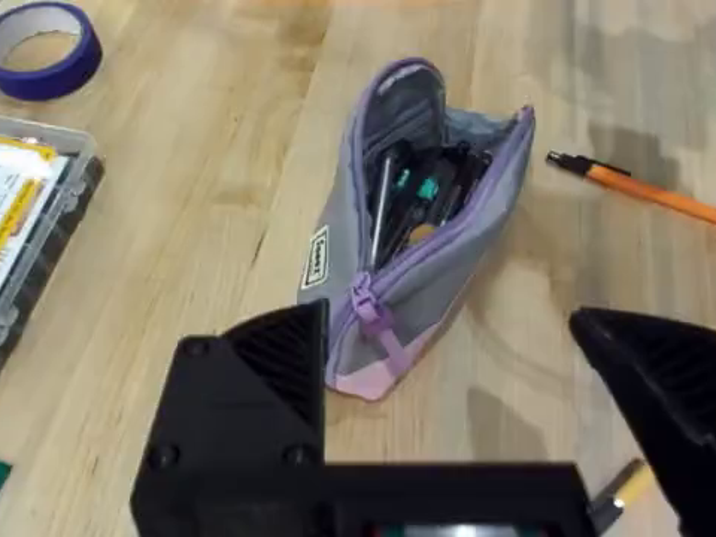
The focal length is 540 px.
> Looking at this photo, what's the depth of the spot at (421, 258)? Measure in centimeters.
29.6
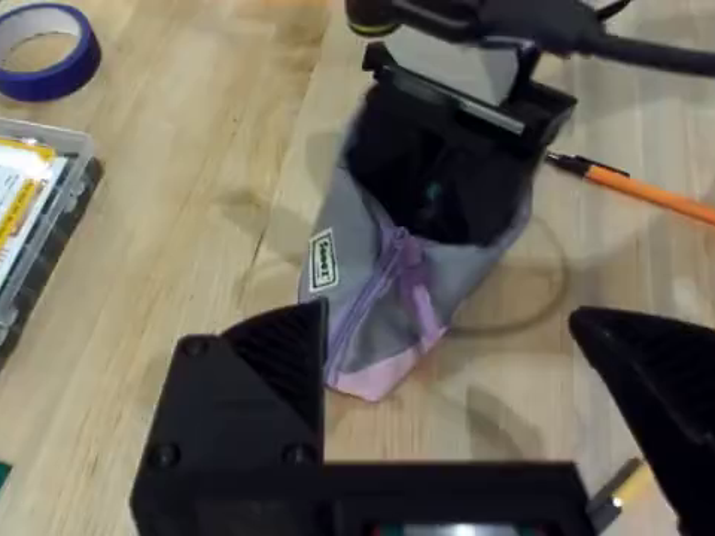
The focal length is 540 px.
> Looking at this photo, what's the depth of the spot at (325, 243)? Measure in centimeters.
32.1
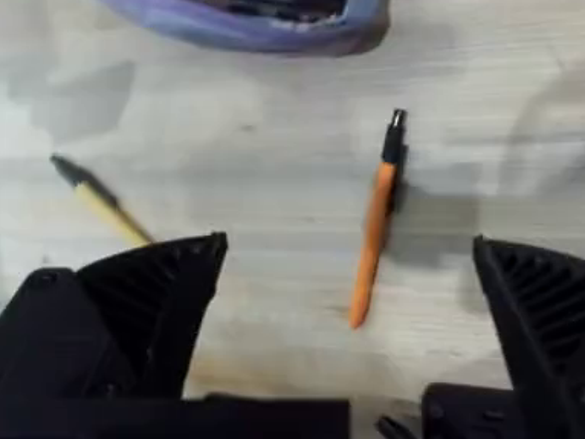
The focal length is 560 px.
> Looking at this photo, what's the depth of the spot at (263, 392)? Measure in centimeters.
42.0
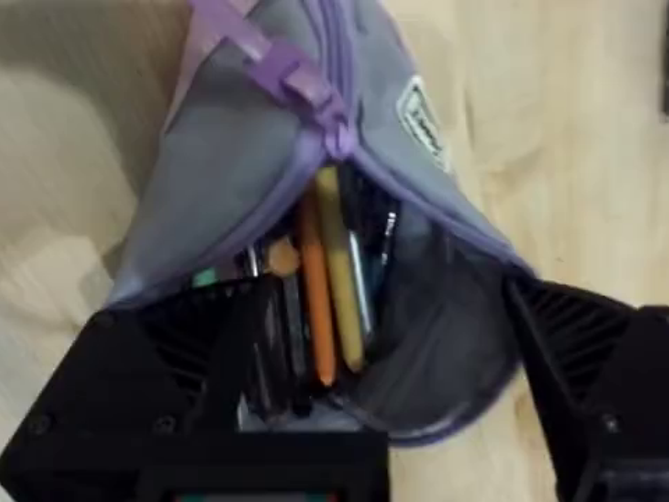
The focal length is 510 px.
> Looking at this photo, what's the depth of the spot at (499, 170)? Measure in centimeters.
28.0
